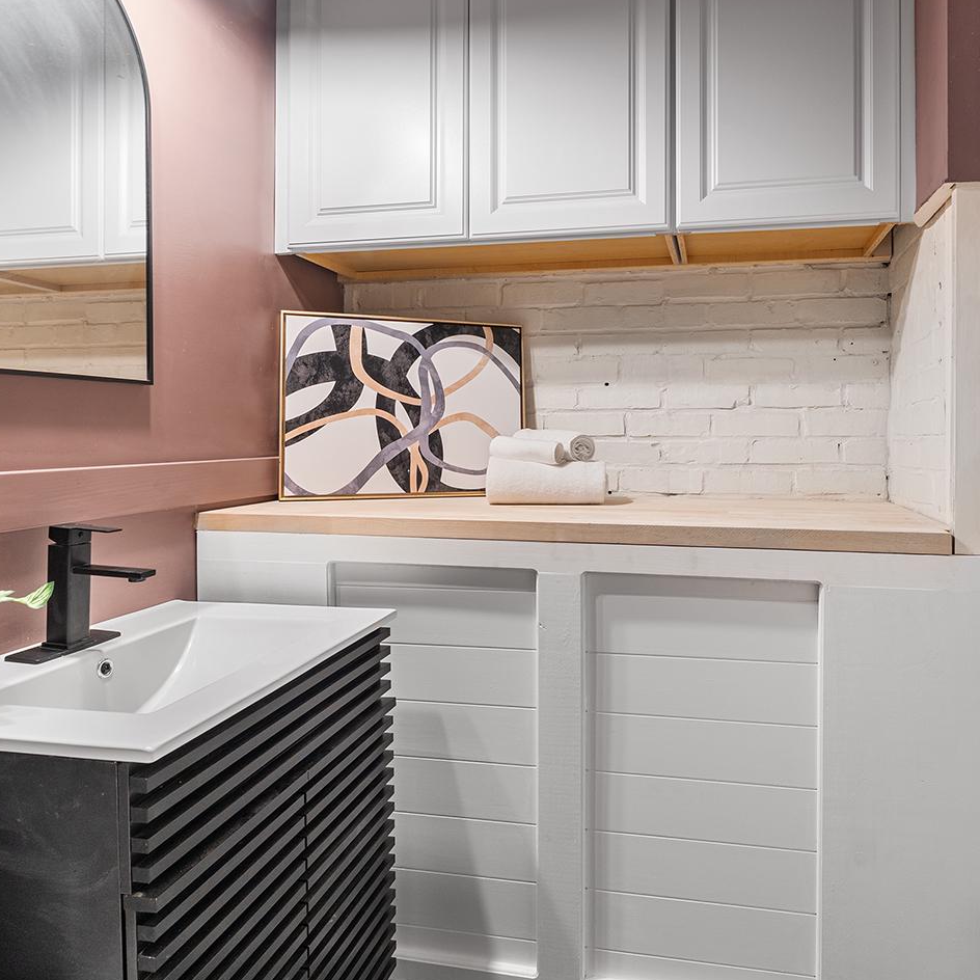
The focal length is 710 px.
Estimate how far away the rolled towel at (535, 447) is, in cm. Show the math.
Opposite edges: (489, 444), (571, 455)
Actual span ≈ 19.9 cm
Apparent span = sqrt((571 - 489)^2 + (455 - 444)^2) = 83 px
Distance from the camera = focal length * actual span / apparent span = 710 * 19.9 / 83 = 170.2 cm
